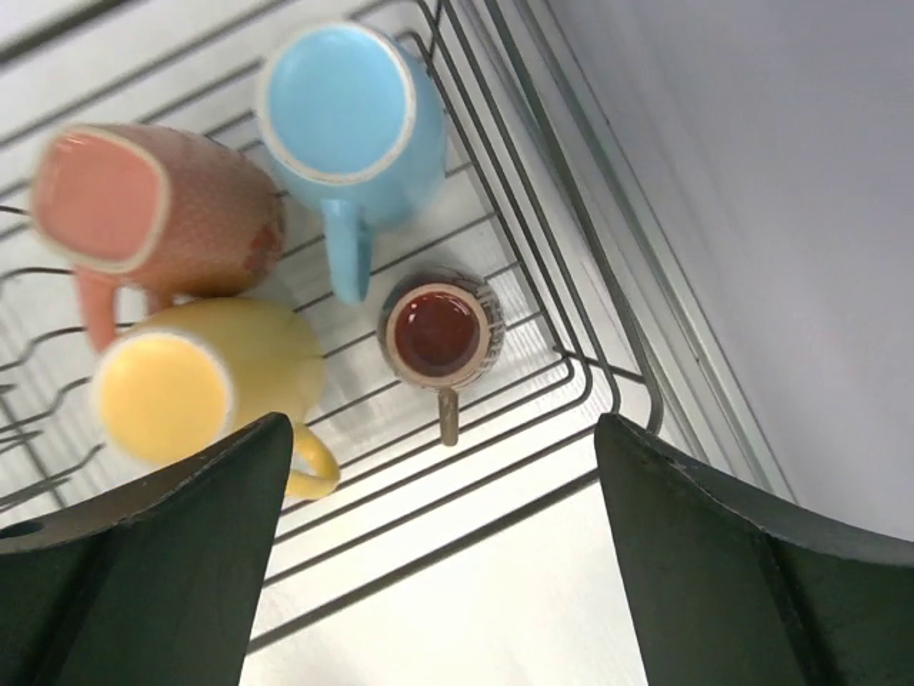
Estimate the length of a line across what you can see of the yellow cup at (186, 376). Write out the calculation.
Actual span ≈ 9.7 cm
Endpoints: (100, 357), (313, 406)
Span in the image = √((313 - 100)² + (406 - 357)²) = 219 px
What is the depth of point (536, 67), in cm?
31.8
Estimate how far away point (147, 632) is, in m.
0.078
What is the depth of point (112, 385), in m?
0.209
